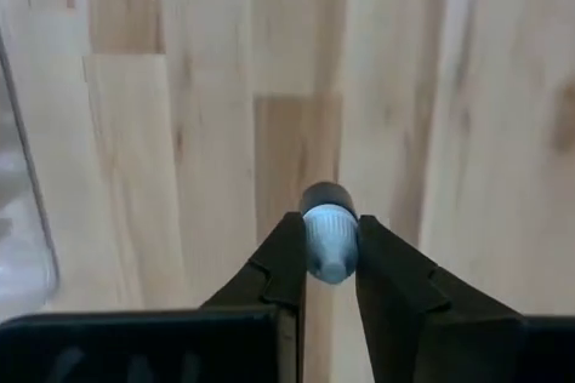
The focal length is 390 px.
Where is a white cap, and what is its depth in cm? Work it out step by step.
Position in the image: (330, 221)
Opposite edges: (328, 203), (336, 283)
Span in pixels = sqrt((336 - 328)**2 + (283 - 203)**2) = 80 px
Real span ~ 2.1 cm
Depth = focal length * real span / span in pixels = 390 * 2.1 / 80 = 10.2 cm
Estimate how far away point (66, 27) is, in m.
0.194
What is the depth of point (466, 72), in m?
0.182
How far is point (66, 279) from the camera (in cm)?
24.0
